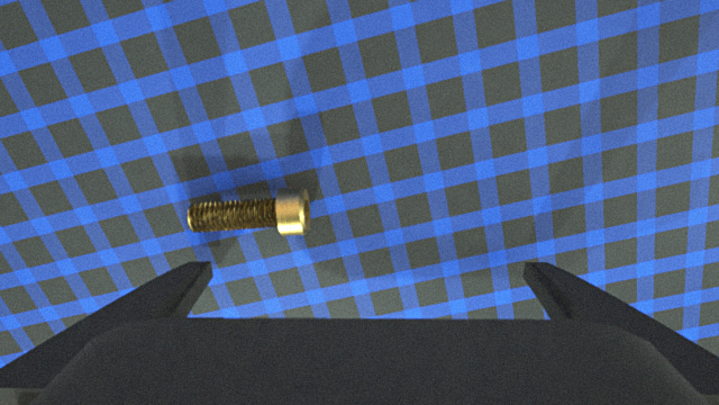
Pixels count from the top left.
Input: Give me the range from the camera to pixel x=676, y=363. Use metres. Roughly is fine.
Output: Approx. 0.07 m
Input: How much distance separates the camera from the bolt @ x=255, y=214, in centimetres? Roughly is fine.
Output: Approx. 10 cm
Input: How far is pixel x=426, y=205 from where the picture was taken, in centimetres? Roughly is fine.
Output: Approx. 11 cm
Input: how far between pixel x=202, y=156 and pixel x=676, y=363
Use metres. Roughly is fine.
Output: Approx. 0.11 m
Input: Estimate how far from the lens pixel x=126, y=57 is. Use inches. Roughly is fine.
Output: Approx. 4 in
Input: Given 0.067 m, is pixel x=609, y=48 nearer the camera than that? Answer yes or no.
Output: No
